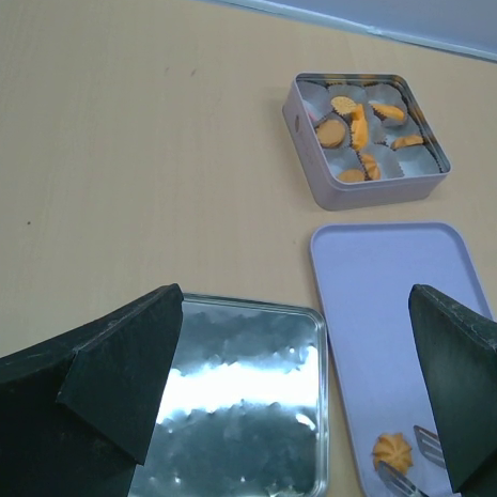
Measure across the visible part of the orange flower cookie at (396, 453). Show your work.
True size: about 3.7 cm
Endpoints: (373, 455), (410, 453)
Size in pixels = sqrt((410 - 373)^2 + (455 - 453)^2) = 37 px
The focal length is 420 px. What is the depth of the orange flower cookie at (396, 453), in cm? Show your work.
Depth = focal length * true size / size in pixels = 420 * 3.7 / 37 = 42.0 cm
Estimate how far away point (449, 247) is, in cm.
55.6
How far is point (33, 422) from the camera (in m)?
0.07
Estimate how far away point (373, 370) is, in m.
0.45
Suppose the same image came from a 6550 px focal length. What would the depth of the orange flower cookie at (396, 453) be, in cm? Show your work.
Depth = focal length * true size / size in pixels = 6550 * 3.7 / 37 = 655.0 cm
